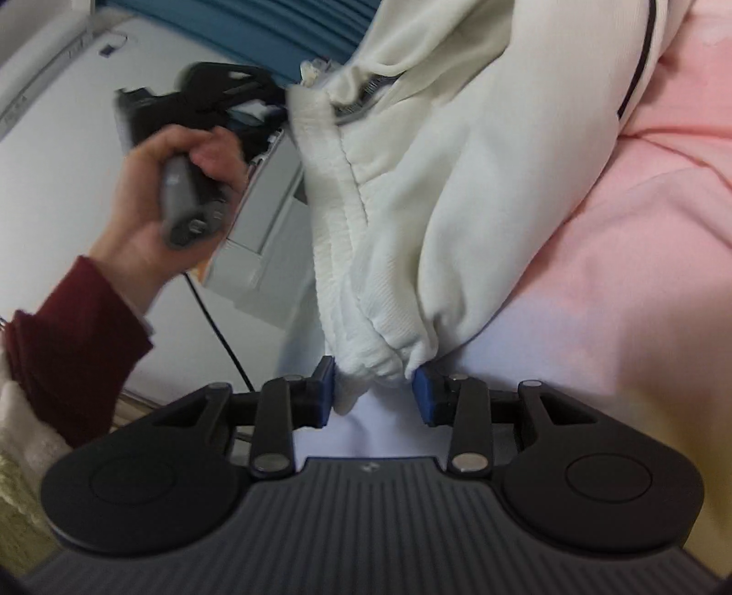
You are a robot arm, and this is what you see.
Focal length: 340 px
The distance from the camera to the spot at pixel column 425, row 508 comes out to 4.7 centimeters.
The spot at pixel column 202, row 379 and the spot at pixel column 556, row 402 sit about 151.8 centimeters from each other.
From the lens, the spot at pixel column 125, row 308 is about 16.3 centimeters away.
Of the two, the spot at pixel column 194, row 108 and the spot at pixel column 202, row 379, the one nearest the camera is the spot at pixel column 194, row 108.
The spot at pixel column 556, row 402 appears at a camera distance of 7.8 centimeters.
